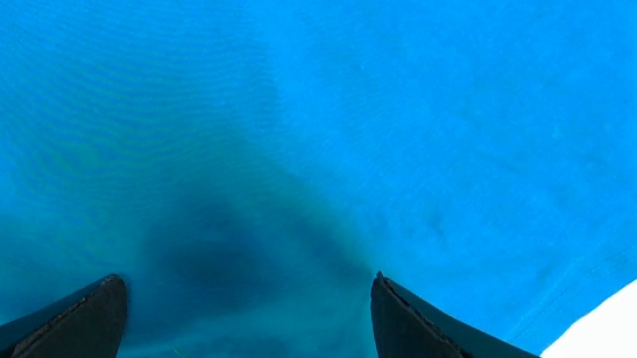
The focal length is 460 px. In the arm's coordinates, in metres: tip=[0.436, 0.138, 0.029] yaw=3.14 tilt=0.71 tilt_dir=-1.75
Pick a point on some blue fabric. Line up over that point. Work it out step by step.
Blue fabric: pixel (241, 131)
Going straight down, the gripper lands at: (244, 277)
Gap right in the picture ≈ -0.001 m
Gap up in the picture ≈ 0.050 m
Picture right, in the arm's axes = (cos(yaw), sin(yaw)) = (cos(3.14), sin(3.14)) = (-1.000, 0.002)
Picture up, in the arm's axes = (-sin(yaw), cos(yaw)) = (-0.002, -1.000)
Move = gap right × picture right + gap up × picture up = -0.001 × (-1.000, 0.002) + 0.050 × (-0.002, -1.000) = (0.001, -0.050) m
Goal = tip + move = (0.436, 0.138) + (0.001, -0.050) = (0.437, 0.088) m
Distance to move = √(0.001² + (-0.050)²) = 0.050 m
Lined up to begin with (within 0.02 m)? 0.050 ≥ 0.02, so no
